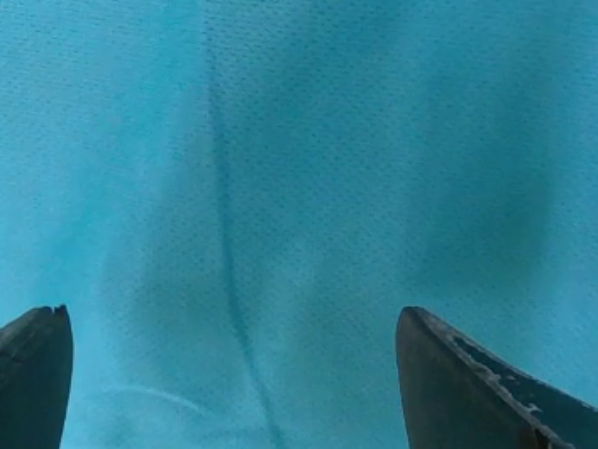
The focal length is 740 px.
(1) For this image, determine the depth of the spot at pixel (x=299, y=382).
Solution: 0.169 m
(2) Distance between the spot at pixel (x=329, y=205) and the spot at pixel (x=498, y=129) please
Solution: 0.038 m
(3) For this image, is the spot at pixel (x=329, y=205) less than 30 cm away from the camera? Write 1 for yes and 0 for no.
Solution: 1
